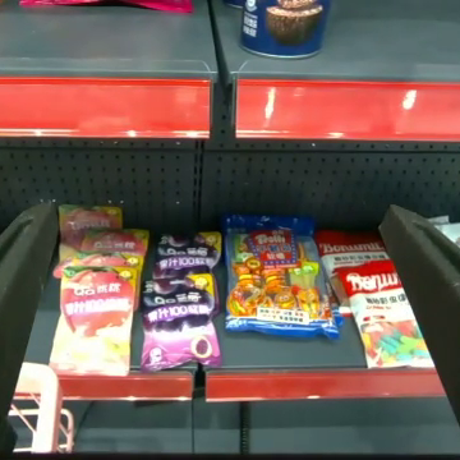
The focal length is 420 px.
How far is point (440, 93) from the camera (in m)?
0.281
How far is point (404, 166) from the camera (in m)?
0.699
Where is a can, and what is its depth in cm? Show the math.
Location: (284, 23)
Edges: (242, 28), (325, 28)
Size in the image = 325 − 242 = 83 px
Actual size ≈ 6.1 cm
Depth = focal length × actual size ÷ size in the image = 420 × 6.1 ÷ 83 = 30.9 cm
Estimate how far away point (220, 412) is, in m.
0.926
